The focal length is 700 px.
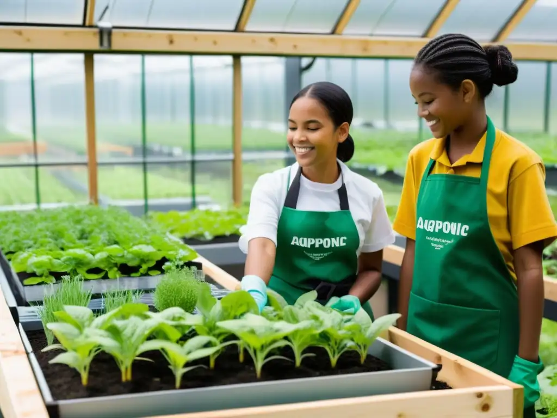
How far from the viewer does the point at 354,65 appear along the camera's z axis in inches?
353

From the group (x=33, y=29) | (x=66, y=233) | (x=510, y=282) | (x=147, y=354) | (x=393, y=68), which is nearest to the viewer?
(x=147, y=354)

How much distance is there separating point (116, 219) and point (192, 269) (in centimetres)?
129

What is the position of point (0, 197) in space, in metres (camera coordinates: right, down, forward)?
(-2.42, -0.10, 6.07)

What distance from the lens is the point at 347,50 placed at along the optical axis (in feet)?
21.1

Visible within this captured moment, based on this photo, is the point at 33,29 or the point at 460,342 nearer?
the point at 460,342

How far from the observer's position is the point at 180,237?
483 cm

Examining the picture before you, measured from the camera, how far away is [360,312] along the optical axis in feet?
5.56

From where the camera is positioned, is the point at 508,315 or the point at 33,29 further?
the point at 33,29

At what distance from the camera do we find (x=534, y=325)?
1.96 metres

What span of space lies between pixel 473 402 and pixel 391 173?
20.4 ft

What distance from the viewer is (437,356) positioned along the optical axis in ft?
5.69

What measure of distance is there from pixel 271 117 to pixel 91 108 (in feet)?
7.31

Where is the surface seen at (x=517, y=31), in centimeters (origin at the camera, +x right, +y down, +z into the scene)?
(254, -188, 741)

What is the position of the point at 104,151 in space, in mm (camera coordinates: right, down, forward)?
(-1595, -525, 6371)

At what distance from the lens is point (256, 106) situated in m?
7.58

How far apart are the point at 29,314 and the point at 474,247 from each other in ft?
4.44

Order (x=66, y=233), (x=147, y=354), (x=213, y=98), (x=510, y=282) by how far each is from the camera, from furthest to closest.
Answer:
(x=213, y=98) → (x=66, y=233) → (x=510, y=282) → (x=147, y=354)

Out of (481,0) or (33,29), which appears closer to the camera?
(33,29)

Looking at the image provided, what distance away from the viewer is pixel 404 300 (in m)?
2.36

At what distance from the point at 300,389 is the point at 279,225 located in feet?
3.02

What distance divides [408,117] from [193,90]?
3.97 metres

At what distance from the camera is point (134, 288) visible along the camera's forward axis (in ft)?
8.71
